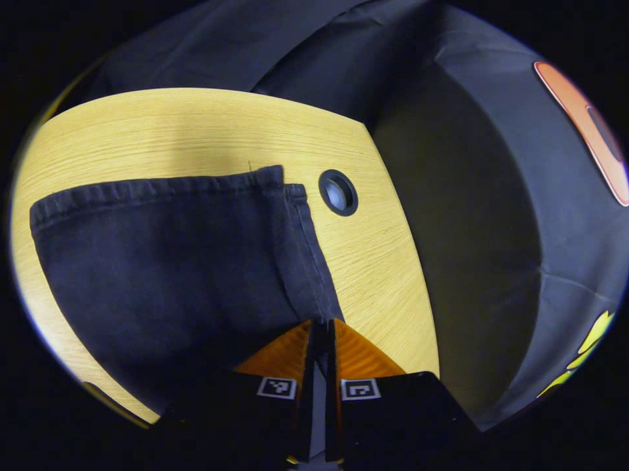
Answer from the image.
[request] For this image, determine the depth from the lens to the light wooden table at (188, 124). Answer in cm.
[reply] about 13.3 cm
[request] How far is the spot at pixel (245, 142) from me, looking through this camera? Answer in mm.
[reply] about 166 mm
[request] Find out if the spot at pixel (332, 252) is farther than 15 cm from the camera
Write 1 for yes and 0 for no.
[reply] 1
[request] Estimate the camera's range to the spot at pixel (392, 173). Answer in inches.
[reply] about 12.5 in
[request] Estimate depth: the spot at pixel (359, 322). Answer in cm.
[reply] about 19.4 cm
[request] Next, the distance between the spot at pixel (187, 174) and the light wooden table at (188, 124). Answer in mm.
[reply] about 60 mm
